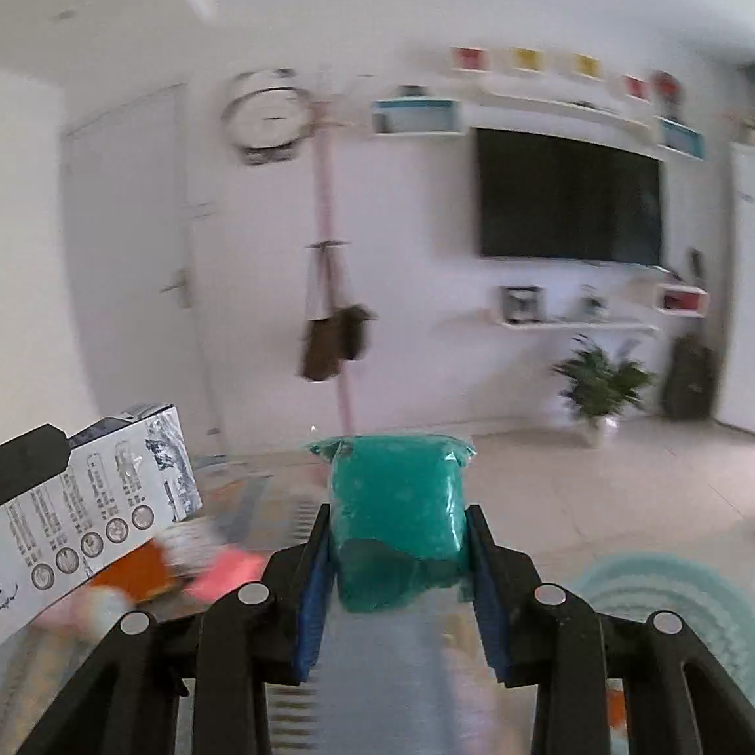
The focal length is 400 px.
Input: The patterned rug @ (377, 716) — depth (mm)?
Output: 205 millimetres.
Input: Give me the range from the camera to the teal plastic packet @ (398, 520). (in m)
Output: 0.099 metres.
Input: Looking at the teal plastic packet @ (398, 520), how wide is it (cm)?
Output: 3.5 centimetres.
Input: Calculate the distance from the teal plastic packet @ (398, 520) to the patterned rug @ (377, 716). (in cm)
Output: 19.4 centimetres.
